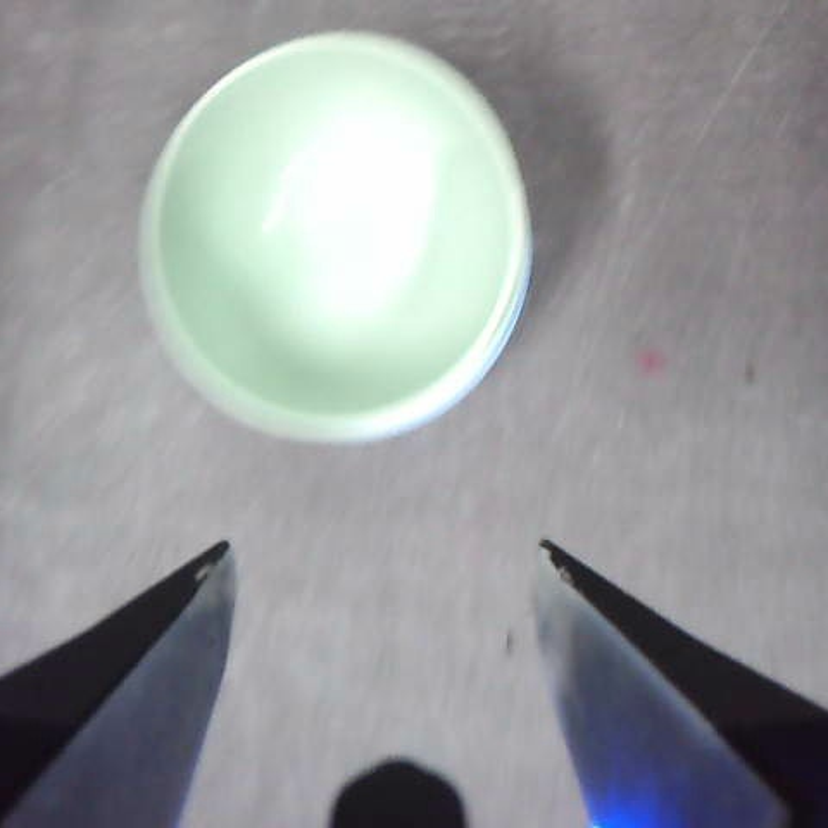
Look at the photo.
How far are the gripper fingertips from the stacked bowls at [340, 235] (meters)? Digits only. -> 0.225
